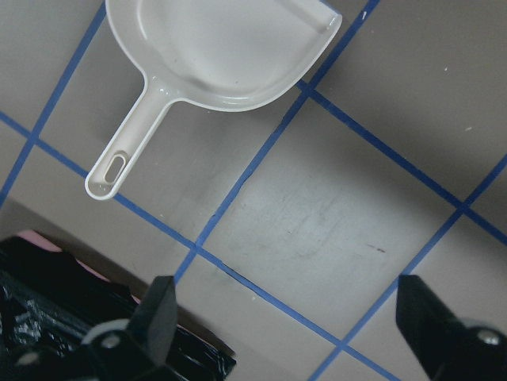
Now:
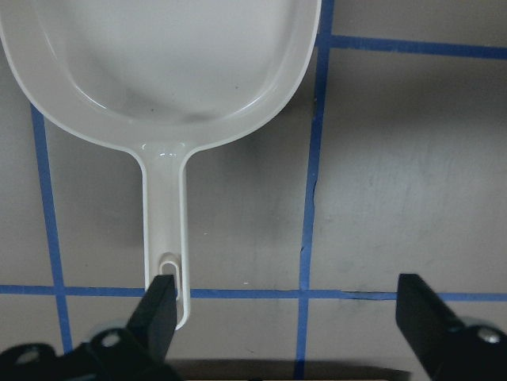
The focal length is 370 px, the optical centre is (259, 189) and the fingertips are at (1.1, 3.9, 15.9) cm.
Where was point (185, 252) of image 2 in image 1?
[134, 159]
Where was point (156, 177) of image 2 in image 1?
[148, 101]
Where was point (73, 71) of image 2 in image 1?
[143, 4]
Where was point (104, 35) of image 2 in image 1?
out of view
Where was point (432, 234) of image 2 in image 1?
[303, 260]
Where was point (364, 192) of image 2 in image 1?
[275, 202]
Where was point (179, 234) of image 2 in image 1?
[138, 145]
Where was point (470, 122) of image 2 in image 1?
[367, 199]
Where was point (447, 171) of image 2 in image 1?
[336, 223]
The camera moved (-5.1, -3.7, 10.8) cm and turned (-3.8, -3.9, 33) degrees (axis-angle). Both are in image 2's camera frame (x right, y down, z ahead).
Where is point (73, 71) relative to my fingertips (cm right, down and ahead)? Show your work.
In image 1: (143, 4)
Lens distortion: small
Corrected for the turn = (143, 4) rotated by (3.8, 3.9, -33) degrees = (78, 67)
Parallax in x = 78 - 73 = 5 px, too small to triangulate
Estimated depth: about 29.1 cm
Right of the camera = (x - centre x) * depth / focal length = (73 - 259) * 29.1 / 370 = -14.6 cm
Down from the camera = (y - centre y) * depth / focal length = (71 - 189) * 29.1 / 370 = -9.3 cm
Offset = (right, down, depth) - fingertips = (-14.6, -9.3, 29.1) - (1.1, 3.9, 15.9) = (-15.7, -13.2, 13.2) cm
Between the fingers? no
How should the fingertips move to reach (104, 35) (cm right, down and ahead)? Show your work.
In image 1: out of view, so can't triangulate
Estimated depth: about 29.0 cm
Right of the camera = (x - centre x) * depth / focal length = (104 - 259) * 29.0 / 370 = -12.1 cm
Down from the camera = (y - centre y) * depth / focal length = (35 - 189) * 29.0 / 370 = -12.1 cm
Offset = (right, down, depth) - fingertips = (-12.1, -12.1, 29.0) - (1.1, 3.9, 15.9) = (-13.2, -16.0, 13.1) cm
Between the fingers? no
